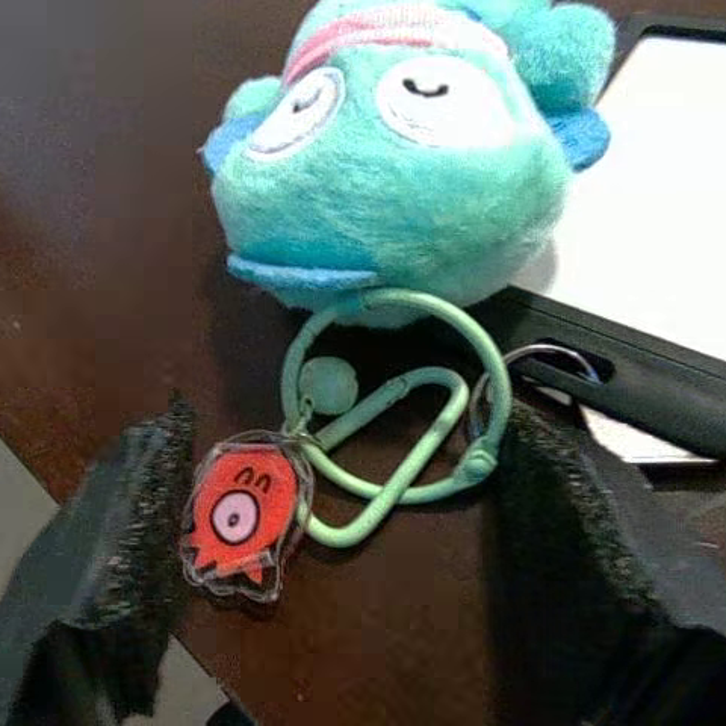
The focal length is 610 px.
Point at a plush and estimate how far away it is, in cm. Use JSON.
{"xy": [421, 132], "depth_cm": 9.5}
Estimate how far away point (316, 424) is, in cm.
11.4
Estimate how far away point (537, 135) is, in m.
0.093
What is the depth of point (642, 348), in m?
0.100
